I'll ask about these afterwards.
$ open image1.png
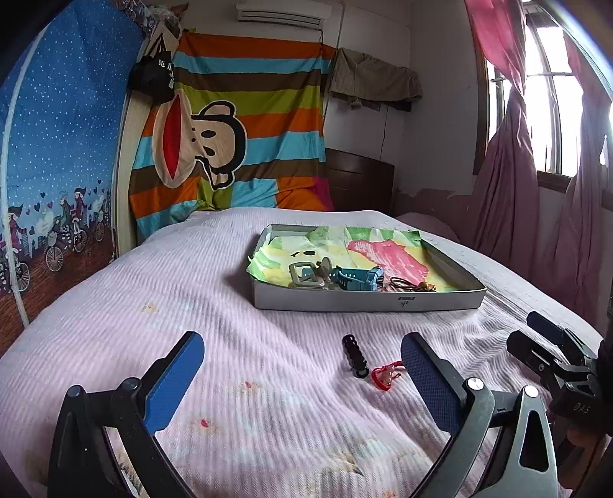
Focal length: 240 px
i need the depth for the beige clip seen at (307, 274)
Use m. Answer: 0.29 m
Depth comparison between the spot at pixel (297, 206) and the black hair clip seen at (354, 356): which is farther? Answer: The spot at pixel (297, 206)
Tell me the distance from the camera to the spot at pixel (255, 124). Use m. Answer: 1.41 m
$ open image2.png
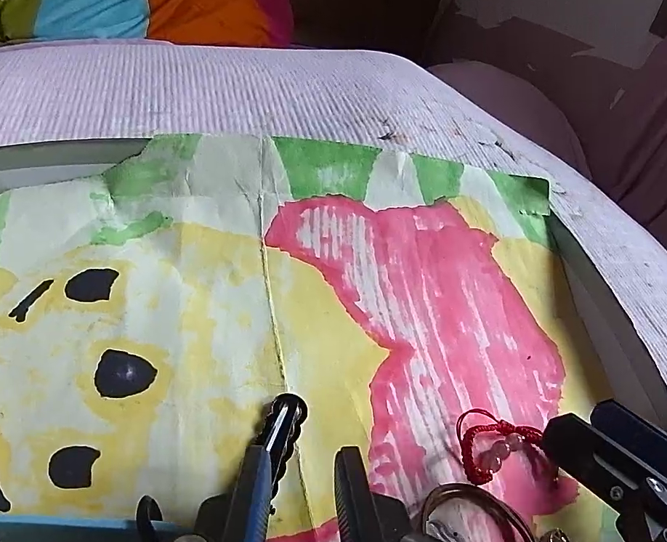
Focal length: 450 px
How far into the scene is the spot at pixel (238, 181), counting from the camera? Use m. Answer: 0.21 m
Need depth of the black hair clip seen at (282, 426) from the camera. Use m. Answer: 0.15 m
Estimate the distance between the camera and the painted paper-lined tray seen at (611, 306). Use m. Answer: 0.22 m
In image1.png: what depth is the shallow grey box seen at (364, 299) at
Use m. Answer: 0.26 m
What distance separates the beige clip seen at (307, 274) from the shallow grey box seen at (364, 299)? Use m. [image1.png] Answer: 0.08 m
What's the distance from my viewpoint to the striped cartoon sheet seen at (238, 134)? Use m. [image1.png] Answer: 1.39 m
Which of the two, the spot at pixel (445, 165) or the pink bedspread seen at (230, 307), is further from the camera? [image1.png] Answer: The spot at pixel (445, 165)
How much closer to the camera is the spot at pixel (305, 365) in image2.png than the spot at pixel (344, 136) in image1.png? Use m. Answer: 1.49 m
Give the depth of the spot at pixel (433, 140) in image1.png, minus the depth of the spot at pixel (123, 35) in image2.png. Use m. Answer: 0.51 m
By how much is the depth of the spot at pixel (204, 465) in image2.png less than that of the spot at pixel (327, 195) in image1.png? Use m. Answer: 1.51 m
